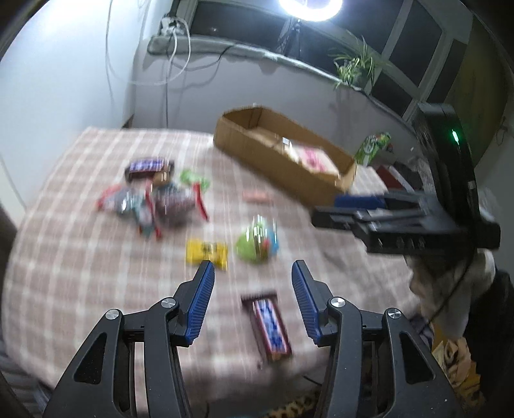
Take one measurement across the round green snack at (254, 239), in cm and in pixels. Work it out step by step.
Real span ≈ 4.7 cm
Opposite edges: (243, 231), (275, 254)
Apparent span = sqrt((275 - 243)^2 + (254 - 231)^2) = 39 px
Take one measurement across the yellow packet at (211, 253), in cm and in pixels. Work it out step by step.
Real span ≈ 4.7 cm
Opposite edges: (185, 250), (227, 256)
Apparent span = sqrt((227 - 185)^2 + (256 - 250)^2) = 42 px
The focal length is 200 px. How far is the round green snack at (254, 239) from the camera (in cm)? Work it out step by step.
Distance = focal length * real span / apparent span = 200 * 4.7 / 39 = 24.1 cm
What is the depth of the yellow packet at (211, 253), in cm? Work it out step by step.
Distance = focal length * real span / apparent span = 200 * 4.7 / 42 = 22.4 cm
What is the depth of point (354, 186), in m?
0.421
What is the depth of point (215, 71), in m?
0.569
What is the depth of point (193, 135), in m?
0.367
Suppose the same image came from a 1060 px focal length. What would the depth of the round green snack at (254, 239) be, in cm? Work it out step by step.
Distance = focal length * real span / apparent span = 1060 * 4.7 / 39 = 127.7 cm
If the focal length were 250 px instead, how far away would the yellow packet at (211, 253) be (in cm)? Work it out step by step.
Distance = focal length * real span / apparent span = 250 * 4.7 / 42 = 28.0 cm
